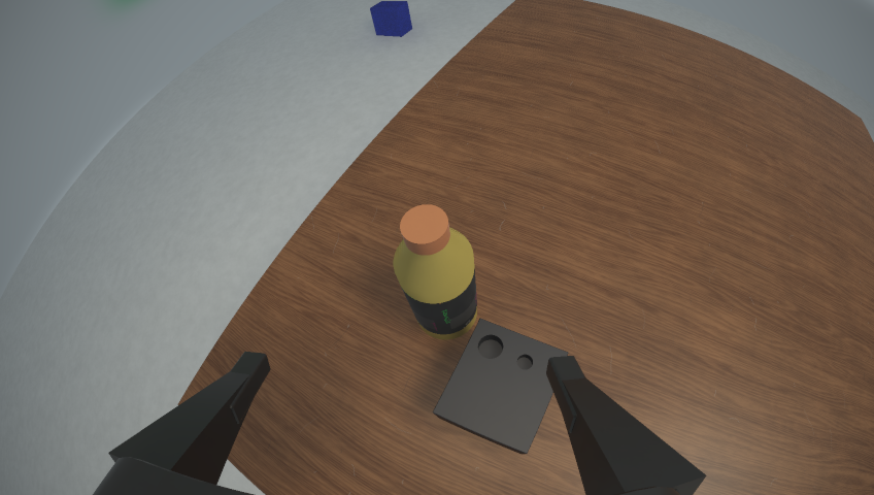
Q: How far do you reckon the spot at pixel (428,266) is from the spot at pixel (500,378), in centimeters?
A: 10
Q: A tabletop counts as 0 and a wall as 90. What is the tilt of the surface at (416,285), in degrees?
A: 60
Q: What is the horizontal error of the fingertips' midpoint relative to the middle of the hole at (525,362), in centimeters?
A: 7
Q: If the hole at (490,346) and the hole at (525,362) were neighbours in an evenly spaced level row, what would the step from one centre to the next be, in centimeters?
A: 3
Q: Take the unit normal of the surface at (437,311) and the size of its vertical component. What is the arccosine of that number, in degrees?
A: 90
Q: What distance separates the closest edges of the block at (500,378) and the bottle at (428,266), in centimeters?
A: 1
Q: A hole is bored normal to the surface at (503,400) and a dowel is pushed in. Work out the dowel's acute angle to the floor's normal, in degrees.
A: 0
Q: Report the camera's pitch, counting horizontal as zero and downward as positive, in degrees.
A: 56
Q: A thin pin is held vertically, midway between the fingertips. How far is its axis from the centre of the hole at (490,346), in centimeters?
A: 6
